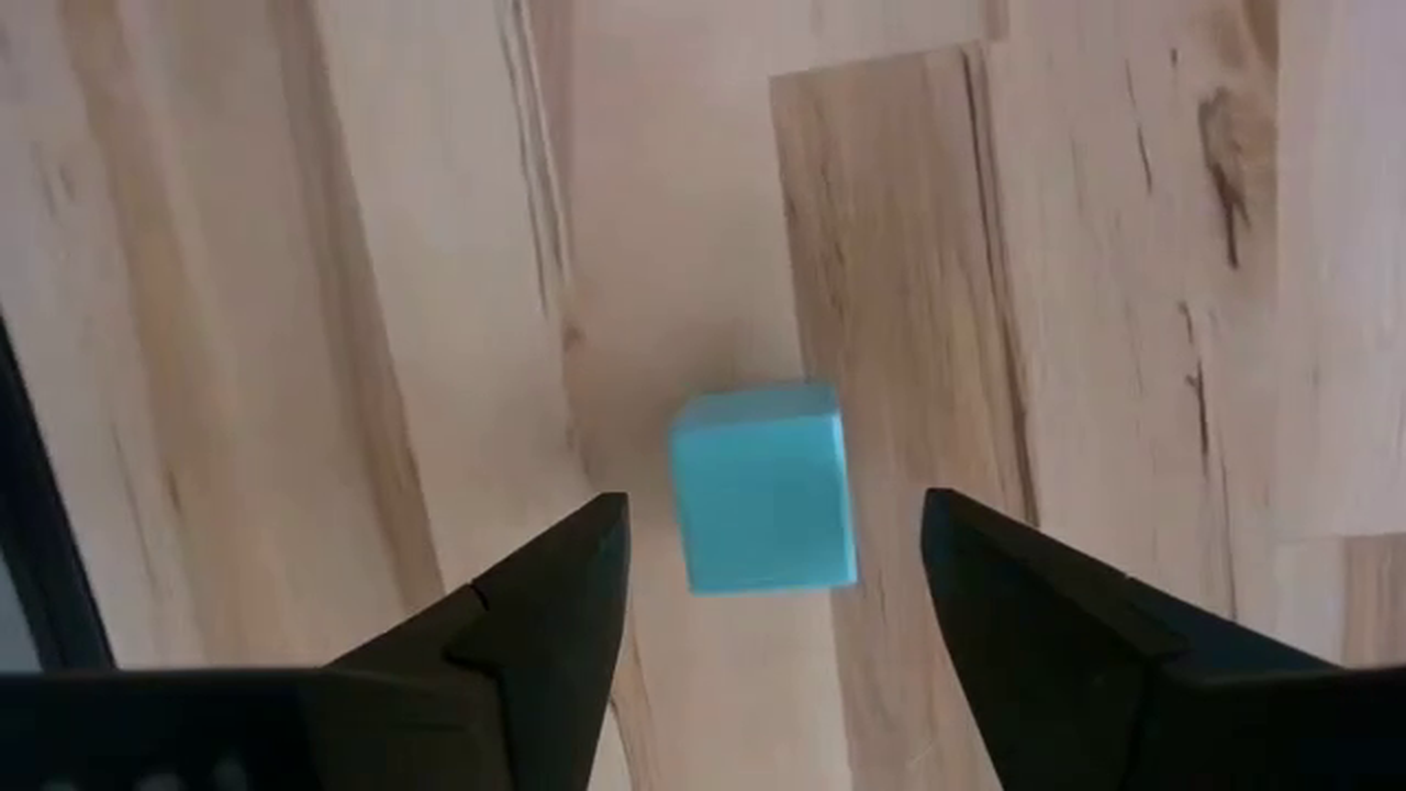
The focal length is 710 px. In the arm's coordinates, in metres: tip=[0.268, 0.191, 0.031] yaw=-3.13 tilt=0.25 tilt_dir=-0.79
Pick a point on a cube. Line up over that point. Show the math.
Cube: pixel (765, 488)
Going straight down, the gripper lands at: (792, 498)
Gap right in the image ≈ -0.004 m
Gap up in the image ≈ 0.001 m
Image right, in the arm's axes = (cos(yaw), sin(yaw)) = (cos(-3.13), sin(-3.13)) = (-1.000, -0.012)
Image up, in the arm's axes = (-sin(yaw), cos(yaw)) = (0.012, -1.000)
Move = gap right × image right + gap up × image up = -0.004 × (-1.000, -0.012) + 0.001 × (0.012, -1.000) = (0.004, -0.001) m
Target = tip + move = (0.268, 0.191) + (0.004, -0.001) = (0.272, 0.190) m
Distance to move = √(0.004² + (-0.001)²) = 0.004 m
Lined up before moving (within 0.02 m)? 0.004 < 0.02, so yes
